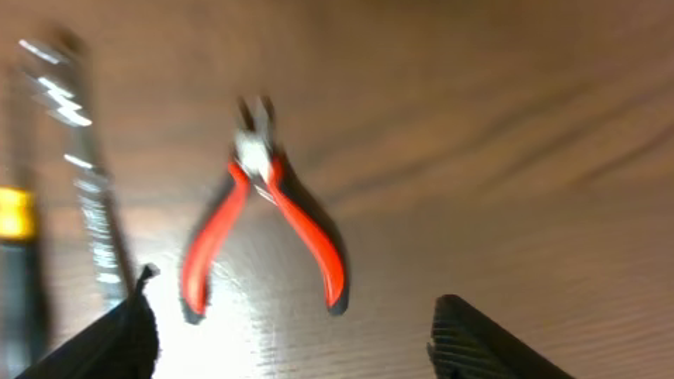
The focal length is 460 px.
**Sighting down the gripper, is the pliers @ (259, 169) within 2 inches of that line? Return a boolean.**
true

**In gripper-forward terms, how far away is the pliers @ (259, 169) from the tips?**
141 millimetres

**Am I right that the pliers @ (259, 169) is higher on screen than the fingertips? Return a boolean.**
true

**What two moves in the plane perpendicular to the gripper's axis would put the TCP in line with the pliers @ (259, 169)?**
left: 17 millimetres and down: 28 millimetres

